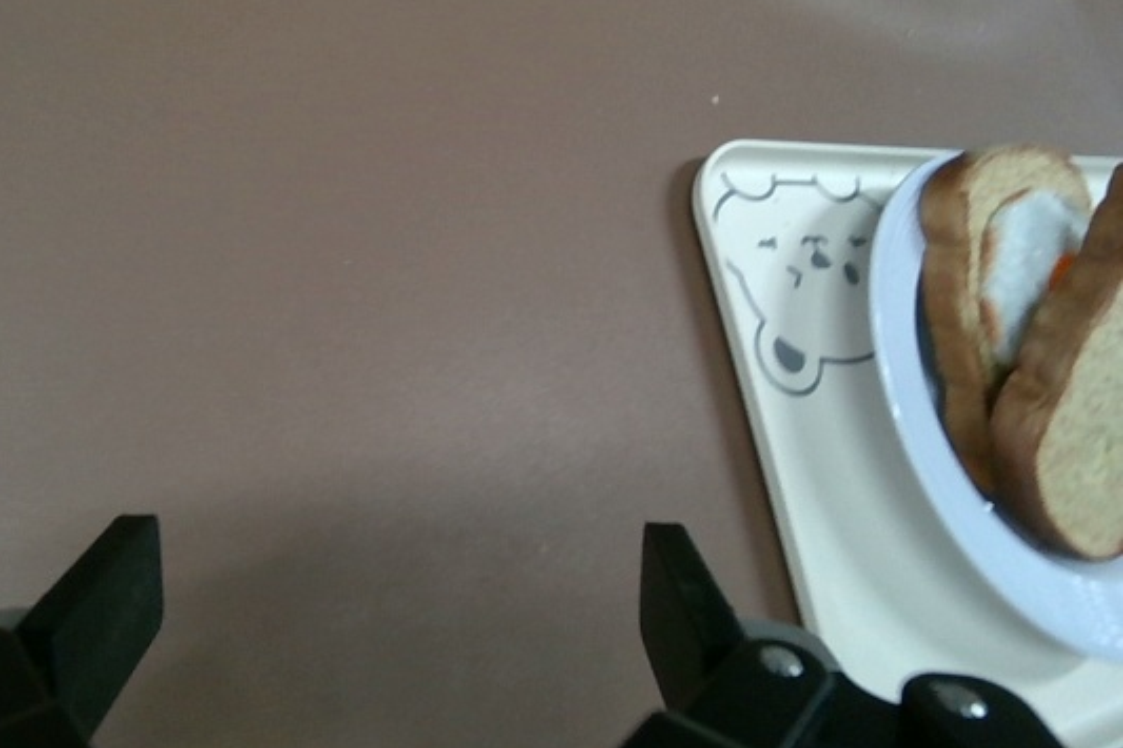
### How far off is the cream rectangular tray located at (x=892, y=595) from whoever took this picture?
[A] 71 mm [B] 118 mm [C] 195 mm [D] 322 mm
D

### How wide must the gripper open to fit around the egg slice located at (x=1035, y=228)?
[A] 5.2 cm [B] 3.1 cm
B

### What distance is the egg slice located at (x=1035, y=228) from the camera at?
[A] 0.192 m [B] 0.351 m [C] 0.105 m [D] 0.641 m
B

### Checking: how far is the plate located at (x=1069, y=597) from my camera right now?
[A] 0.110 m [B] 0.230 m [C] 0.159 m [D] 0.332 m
D

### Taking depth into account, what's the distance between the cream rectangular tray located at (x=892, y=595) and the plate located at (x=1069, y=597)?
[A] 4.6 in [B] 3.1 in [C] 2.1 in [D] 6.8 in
B

